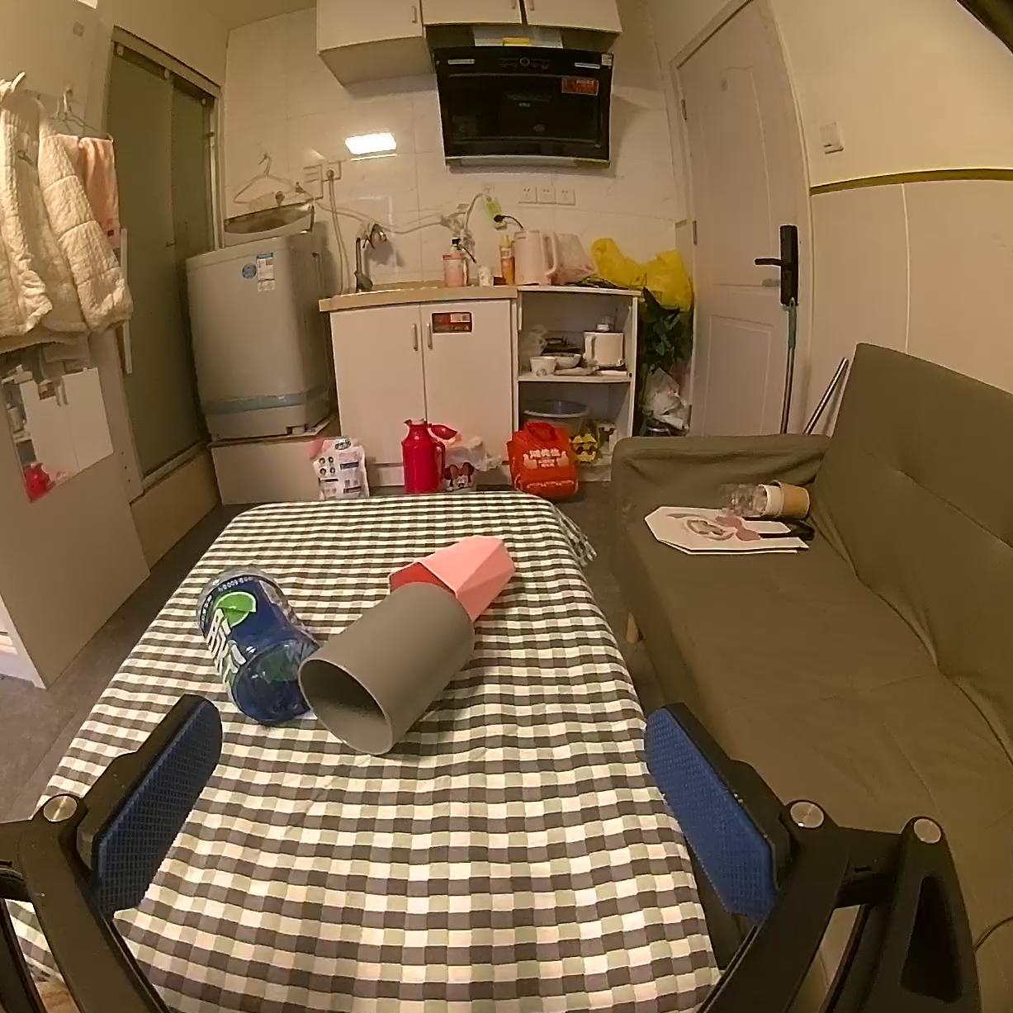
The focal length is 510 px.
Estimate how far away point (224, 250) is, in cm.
155.1
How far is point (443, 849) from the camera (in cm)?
22.9
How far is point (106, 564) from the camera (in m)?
1.313
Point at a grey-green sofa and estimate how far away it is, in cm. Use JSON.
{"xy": [849, 627], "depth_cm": 63.4}
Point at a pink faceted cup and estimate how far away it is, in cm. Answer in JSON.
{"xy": [462, 571], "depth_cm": 36.7}
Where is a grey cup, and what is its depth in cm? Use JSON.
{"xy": [384, 672], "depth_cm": 27.0}
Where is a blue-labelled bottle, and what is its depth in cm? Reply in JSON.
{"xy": [254, 653], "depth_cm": 28.9}
